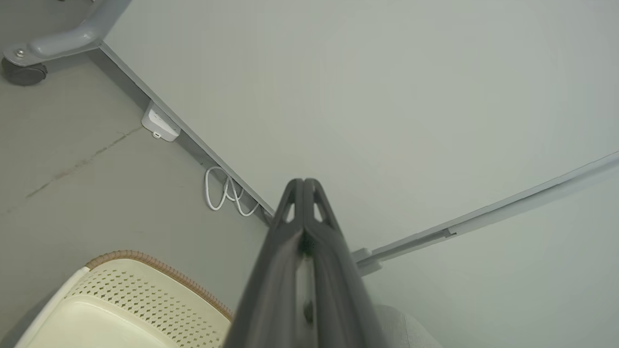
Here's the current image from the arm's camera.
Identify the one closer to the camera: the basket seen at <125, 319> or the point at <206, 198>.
The basket seen at <125, 319>
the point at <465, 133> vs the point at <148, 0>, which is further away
The point at <465, 133>
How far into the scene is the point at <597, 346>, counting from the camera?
Approximately 1.141 metres
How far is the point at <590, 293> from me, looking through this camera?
Approximately 0.940 metres
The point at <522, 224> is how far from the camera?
Approximately 0.796 metres
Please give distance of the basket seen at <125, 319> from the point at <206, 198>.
Approximately 0.351 metres
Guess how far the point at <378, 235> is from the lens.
Approximately 0.875 metres
